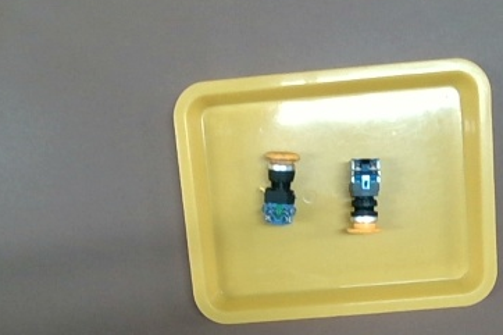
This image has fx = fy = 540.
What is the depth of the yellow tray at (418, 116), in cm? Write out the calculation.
Physical size ≈ 33.3 cm
Edges: (183, 206), (492, 179)
Size in the image = √((492 − 183)² + (206 − 179)²) = 310 px
Distance from the camera = focal length × physical size / size in the image = 540 × 33.3 / 310 = 58.0 cm
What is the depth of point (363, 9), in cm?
57.3
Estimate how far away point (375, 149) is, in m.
0.594
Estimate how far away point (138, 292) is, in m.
0.626
